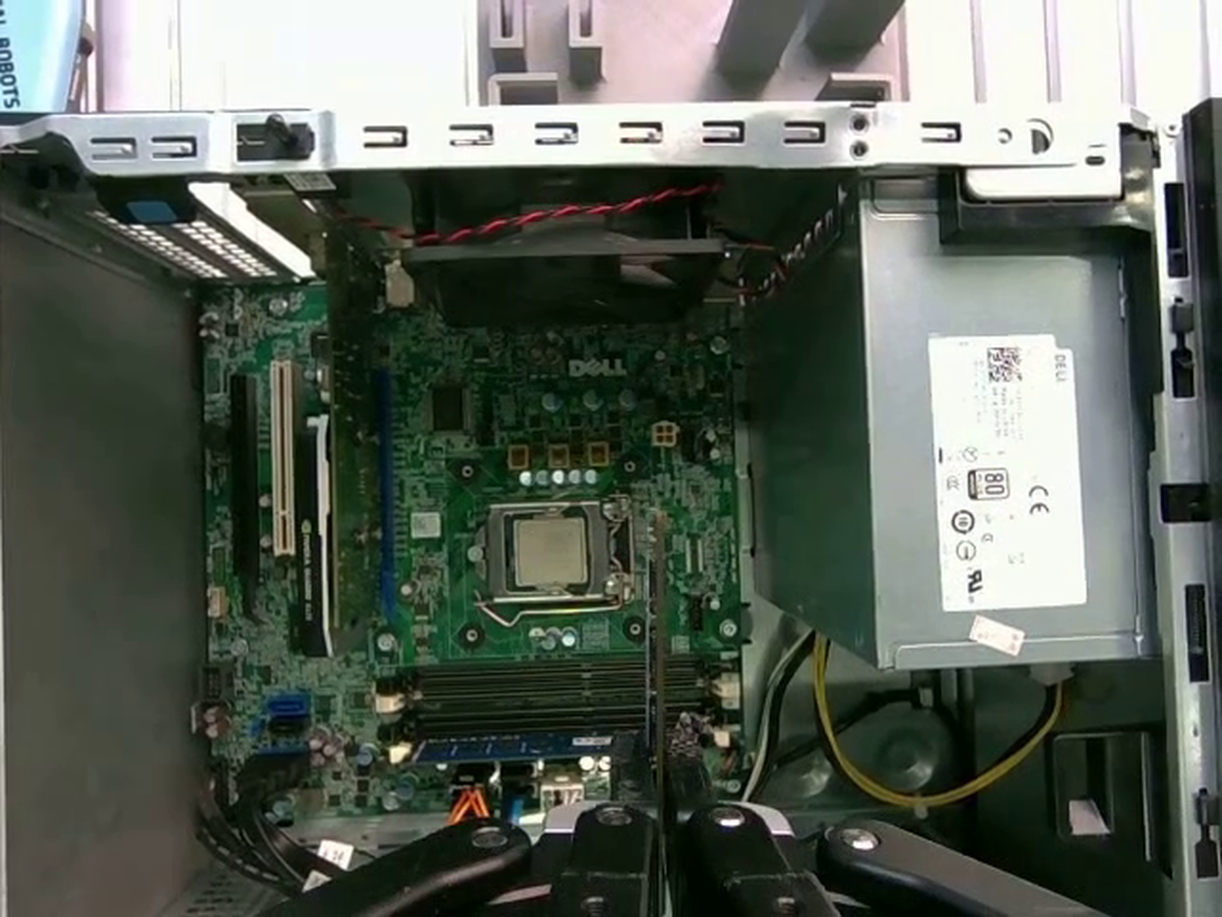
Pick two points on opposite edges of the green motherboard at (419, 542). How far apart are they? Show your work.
Physical size ≈ 24.3 cm
Edge pixels: (209, 542), (742, 544)
Apparent size = √((742 − 209)² + (544 − 542)²) = 533 px
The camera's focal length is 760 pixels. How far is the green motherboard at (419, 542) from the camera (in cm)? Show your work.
Depth = focal length × physical size ÷ apparent size = 760 × 24.3 ÷ 533 = 34.6 cm
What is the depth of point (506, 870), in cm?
9.9
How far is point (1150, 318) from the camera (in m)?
0.209
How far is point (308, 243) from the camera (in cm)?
28.8
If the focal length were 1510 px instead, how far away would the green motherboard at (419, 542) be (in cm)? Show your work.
Depth = focal length × physical size ÷ apparent size = 1510 × 24.3 ÷ 533 = 68.8 cm
